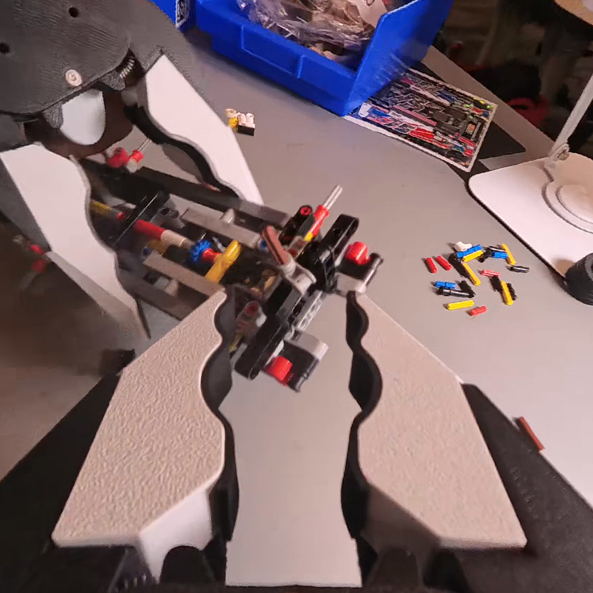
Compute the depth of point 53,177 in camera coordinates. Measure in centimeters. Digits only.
17.7
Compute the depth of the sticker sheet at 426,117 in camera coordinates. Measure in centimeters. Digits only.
53.0
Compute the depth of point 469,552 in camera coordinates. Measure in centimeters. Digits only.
5.8
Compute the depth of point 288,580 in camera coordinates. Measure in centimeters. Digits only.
18.8
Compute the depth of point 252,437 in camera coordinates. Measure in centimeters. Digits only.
23.0
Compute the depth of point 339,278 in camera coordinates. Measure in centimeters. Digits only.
18.4
